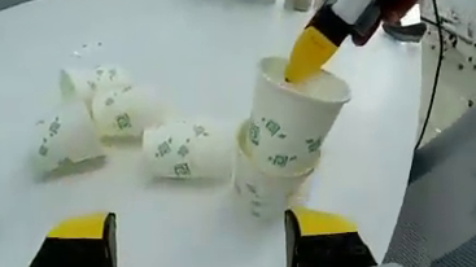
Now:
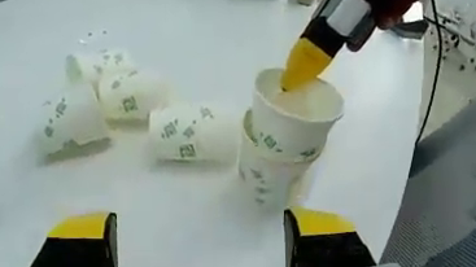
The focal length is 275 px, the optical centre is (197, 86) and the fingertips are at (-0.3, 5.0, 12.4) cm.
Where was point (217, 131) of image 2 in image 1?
[212, 149]
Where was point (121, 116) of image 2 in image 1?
[115, 133]
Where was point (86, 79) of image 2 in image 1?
[79, 96]
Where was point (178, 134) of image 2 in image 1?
[172, 152]
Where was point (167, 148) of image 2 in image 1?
[162, 166]
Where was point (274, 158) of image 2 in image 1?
[271, 172]
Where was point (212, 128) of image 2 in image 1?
[206, 146]
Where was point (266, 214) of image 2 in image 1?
[264, 223]
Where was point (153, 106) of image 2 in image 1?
[147, 125]
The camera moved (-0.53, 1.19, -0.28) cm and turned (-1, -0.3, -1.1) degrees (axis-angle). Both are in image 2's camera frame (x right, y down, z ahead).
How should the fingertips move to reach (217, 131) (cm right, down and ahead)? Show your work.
In image 1: (212, 149)
Lens distortion: small
Without the rotation = (212, 149) rotated by (1, 0.3, 1.1) degrees = (212, 144)
Disparity in y = 144 - 131 = 13 px
Pixels from centre = 144 - 86 = 58 px
Depth = (focal length * move down - pixels from centre * move ahead) / disparity = (275 * 1.19 - 58 * (-0.28)) / 13 = (327.25 - (-16.24)) / 13 = 343.49 / 13 = 26.4 cm
Right of the camera = (x - centre x) * depth / focal length = (217 - 197) * 26.4 / 275 = 1.9 cm
Down from the camera = (y - centre y) * depth / focal length = (131 - 86) * 26.4 / 275 = 4.3 cm
Offset = (right, down, depth) - fingertips = (1.9, 4.3, 26.4) - (-0.3, 5.0, 12.4) = (2.2, -0.7, 14.0) cm
Between the fingers? no
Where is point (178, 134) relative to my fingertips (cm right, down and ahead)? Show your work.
In image 1: (172, 152)
Lens distortion: too large to triangulate
Estimated depth ≈ 25.7 cm
Right of the camera = (x - centre x) * depth / focal length = (178 - 197) * 25.7 / 275 = -1.8 cm
Down from the camera = (y - centre y) * depth / focal length = (134 - 86) * 25.7 / 275 = 4.5 cm
Offset = (right, down, depth) - fingertips = (-1.8, 4.5, 25.7) - (-0.3, 5.0, 12.4) = (-1.5, -0.5, 13.3) cm
Between the fingers? no
